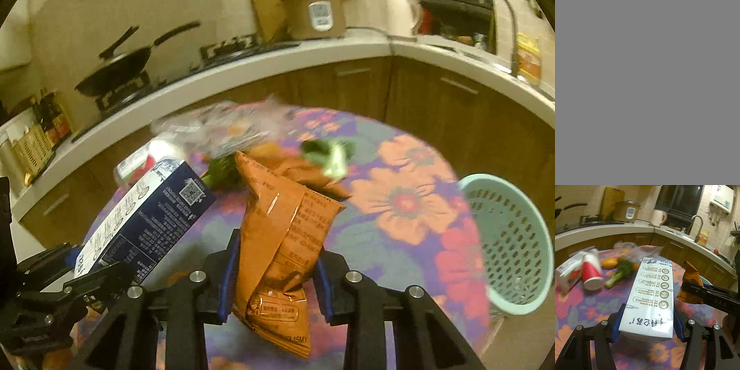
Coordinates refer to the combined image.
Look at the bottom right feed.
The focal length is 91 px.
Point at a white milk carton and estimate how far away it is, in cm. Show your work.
Location: (653, 294)
Opposite edges: (628, 297), (673, 302)
Span in the image = √((673 - 628)² + (302 - 297)²) = 45 px
True span ≈ 5.2 cm
Distance from the camera = focal length × true span / span in the image = 91 × 5.2 / 45 = 10.5 cm
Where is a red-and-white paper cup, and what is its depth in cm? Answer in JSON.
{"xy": [592, 273], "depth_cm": 17.7}
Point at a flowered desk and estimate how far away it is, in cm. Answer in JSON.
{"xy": [575, 310], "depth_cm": 14.9}
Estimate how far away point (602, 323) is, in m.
0.070
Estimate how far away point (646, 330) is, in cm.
7.7
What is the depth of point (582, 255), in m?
0.206
